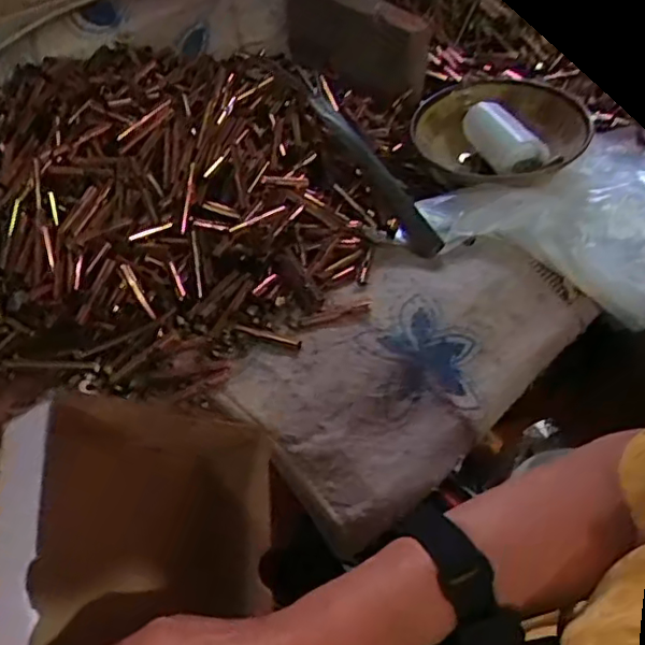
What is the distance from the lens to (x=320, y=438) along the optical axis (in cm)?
55.4

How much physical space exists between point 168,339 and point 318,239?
182 millimetres

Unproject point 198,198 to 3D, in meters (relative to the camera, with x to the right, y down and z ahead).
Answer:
(-0.114, -0.114, 0.632)

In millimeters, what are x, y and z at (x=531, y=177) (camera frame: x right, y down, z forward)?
(220, -152, 723)

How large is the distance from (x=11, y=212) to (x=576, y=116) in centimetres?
64.0

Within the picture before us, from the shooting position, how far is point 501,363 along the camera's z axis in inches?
25.14

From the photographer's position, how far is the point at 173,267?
0.630m

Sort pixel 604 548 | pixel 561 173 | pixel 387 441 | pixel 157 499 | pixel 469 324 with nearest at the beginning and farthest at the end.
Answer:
pixel 604 548, pixel 157 499, pixel 387 441, pixel 469 324, pixel 561 173

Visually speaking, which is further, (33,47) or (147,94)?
(33,47)

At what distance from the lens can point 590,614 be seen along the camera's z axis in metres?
0.341

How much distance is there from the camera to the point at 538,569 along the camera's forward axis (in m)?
0.353

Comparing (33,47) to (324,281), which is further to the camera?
(33,47)

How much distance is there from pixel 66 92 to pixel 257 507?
1.696ft

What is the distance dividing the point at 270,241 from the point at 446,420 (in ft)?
0.765

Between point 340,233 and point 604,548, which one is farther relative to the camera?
point 340,233

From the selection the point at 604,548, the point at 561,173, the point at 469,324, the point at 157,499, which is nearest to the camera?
the point at 604,548

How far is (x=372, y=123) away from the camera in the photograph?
86.9 cm

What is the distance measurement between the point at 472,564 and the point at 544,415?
1.999 feet

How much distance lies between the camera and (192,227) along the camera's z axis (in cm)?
63.9

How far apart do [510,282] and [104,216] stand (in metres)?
0.398

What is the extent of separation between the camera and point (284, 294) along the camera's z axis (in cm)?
63.9

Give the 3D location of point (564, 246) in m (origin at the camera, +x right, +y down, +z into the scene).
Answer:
(0.254, -0.079, 0.719)

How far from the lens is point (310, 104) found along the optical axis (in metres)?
0.743
